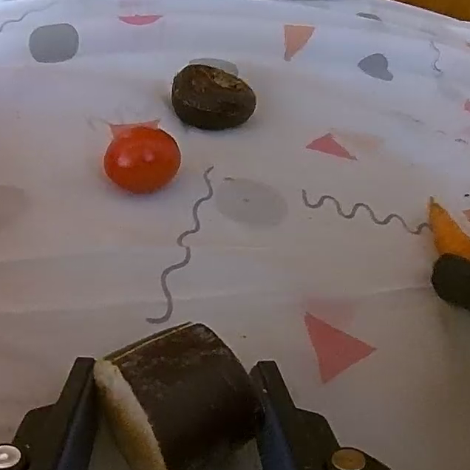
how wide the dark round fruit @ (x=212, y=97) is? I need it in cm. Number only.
4.3
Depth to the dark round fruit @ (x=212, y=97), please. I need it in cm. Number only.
21.6
